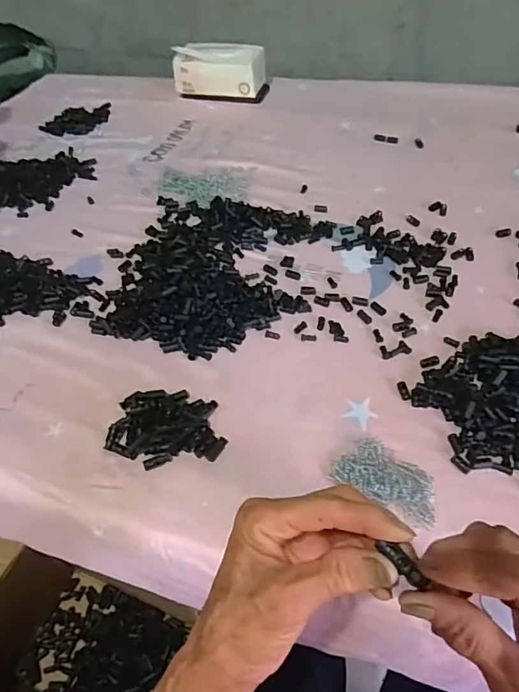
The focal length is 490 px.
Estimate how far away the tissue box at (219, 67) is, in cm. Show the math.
Edge pixels: (172, 67), (265, 72)
Real span ≈ 18.5 cm
Span in pixels = √((265 - 172)² + (72 - 67)²) = 93 px
Depth = focal length · real span / span in pixels = 490 · 18.5 / 93 = 97.5 cm
